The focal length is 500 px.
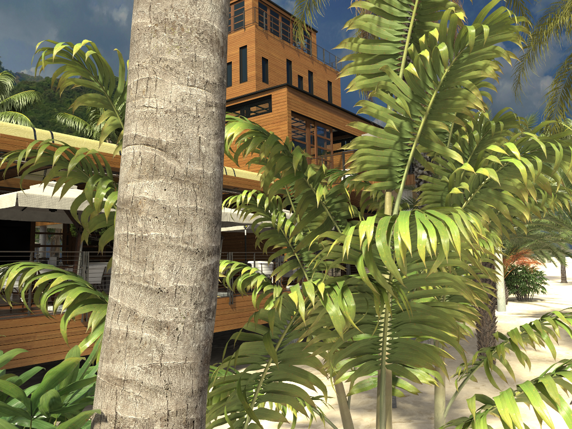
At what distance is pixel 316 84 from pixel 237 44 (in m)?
6.94

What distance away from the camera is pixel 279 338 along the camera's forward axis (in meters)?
3.03

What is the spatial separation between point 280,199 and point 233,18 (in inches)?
1122

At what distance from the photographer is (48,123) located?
36548 mm

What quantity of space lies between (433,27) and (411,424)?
20.1 feet

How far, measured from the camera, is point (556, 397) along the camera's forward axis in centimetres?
230

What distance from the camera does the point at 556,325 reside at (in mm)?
4473

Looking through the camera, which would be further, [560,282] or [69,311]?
[560,282]

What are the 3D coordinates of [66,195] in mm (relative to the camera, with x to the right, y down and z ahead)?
(-3612, -152, 8139)

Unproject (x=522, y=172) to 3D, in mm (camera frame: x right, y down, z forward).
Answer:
(1461, -202, 3059)

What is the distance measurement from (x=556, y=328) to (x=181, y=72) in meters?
4.18

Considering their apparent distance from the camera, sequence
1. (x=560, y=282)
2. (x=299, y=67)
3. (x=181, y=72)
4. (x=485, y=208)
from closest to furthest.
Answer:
(x=181, y=72)
(x=485, y=208)
(x=299, y=67)
(x=560, y=282)

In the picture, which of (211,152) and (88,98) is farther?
(88,98)

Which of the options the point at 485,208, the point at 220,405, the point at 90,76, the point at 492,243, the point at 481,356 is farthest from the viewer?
the point at 481,356

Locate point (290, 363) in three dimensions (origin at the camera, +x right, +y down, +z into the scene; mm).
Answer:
(28, 1044, 3267)

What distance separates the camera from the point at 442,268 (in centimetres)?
378

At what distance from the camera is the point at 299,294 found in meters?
2.57

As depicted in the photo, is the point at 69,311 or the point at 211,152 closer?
the point at 211,152

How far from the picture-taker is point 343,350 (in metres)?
2.96

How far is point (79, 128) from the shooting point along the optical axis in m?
38.5

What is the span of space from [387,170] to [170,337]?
7.07ft

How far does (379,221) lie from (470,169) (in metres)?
1.17

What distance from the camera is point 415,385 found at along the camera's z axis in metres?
10.0
